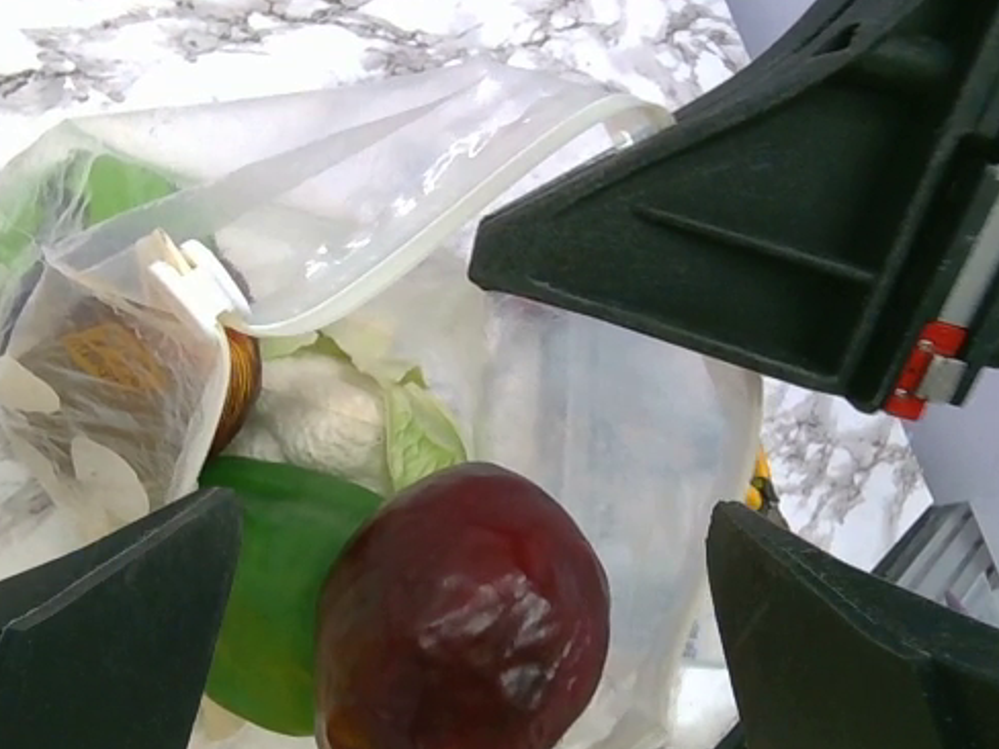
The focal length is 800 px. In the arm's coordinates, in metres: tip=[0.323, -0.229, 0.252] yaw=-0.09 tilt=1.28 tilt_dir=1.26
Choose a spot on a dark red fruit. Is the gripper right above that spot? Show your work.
Dark red fruit: pixel (463, 627)
Where the gripper would land: (343, 559)
Error right in the picture ≈ 0.014 m
Error up in the picture ≈ -0.017 m
Picture right, in the arm's axes = (cos(yaw), sin(yaw)) = (cos(-0.09), sin(-0.09)) = (0.996, -0.090)
Picture up, in the arm's axes = (-sin(yaw), cos(yaw)) = (0.090, 0.996)
Move = error right × picture right + error up × picture up = 0.014 × (0.996, -0.090) + (-0.017) × (0.090, 0.996) = (0.012, -0.018) m
Goal = tip + move = (0.323, -0.229) + (0.012, -0.018) = (0.335, -0.247) m
Length of the move = √(0.012² + (-0.018)²) = 0.022 m
Lined up (within 0.02 m)? 0.022 ≥ 0.02, so no
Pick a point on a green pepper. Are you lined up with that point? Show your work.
Green pepper: pixel (299, 512)
Where the gripper would land: (343, 559)
Error right in the picture ≈ 0.011 m, after correcting for the viewing angle (in raw pixels, the point is left of the landing spot)
Error up in the picture ≈ 0.023 m
Picture right, in the arm's axes = (cos(yaw), sin(yaw)) = (cos(-0.09), sin(-0.09)) = (0.996, -0.090)
Picture up, in the arm's axes = (-sin(yaw), cos(yaw)) = (0.090, 0.996)
Move = error right × picture right + error up × picture up = 0.011 × (0.996, -0.090) + 0.023 × (0.090, 0.996) = (0.013, 0.022) m
Goal = tip + move = (0.323, -0.229) + (0.013, 0.022) = (0.336, -0.207) m
Length of the move = √(0.013² + 0.022²) = 0.026 m
Lined up (within 0.02 m)? 0.026 ≥ 0.02, so no
